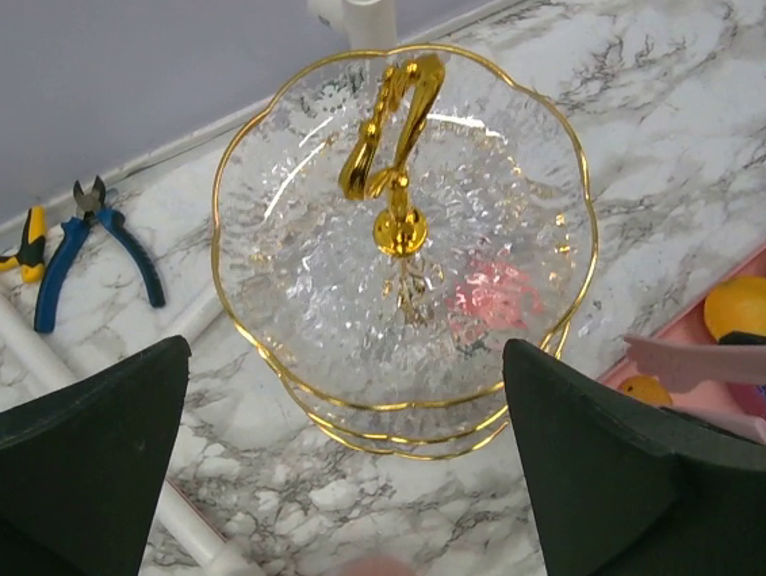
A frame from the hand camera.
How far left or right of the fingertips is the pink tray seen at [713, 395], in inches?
Estimate: 10.8in to the right.
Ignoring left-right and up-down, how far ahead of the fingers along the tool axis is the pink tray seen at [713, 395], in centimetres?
The pink tray seen at [713, 395]: 11.4cm.
